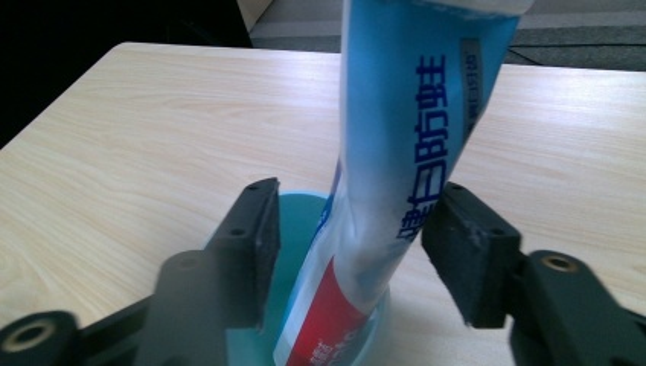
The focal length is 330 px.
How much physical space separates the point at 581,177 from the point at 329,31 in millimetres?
1461

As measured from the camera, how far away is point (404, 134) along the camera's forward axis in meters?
0.069

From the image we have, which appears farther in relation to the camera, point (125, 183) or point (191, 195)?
point (125, 183)

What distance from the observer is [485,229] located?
7.2cm

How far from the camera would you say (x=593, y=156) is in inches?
9.12

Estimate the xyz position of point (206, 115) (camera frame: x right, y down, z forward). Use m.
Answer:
(-0.134, -0.078, 0.381)

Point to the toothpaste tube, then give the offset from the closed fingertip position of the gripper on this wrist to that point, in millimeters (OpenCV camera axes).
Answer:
[395, 189], offset (7, -5, -38)

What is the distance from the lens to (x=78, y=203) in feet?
1.163

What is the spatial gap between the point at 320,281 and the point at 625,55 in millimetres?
1427

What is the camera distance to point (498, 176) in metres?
0.243

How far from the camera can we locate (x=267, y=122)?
0.345 m

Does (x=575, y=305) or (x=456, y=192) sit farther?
(x=456, y=192)

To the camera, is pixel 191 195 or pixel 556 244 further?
pixel 191 195

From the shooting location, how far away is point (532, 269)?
6.5 cm

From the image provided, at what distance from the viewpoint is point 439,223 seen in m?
0.089

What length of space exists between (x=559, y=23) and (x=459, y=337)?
4.760 feet

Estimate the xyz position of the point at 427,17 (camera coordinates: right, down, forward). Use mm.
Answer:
(20, -31, 62)
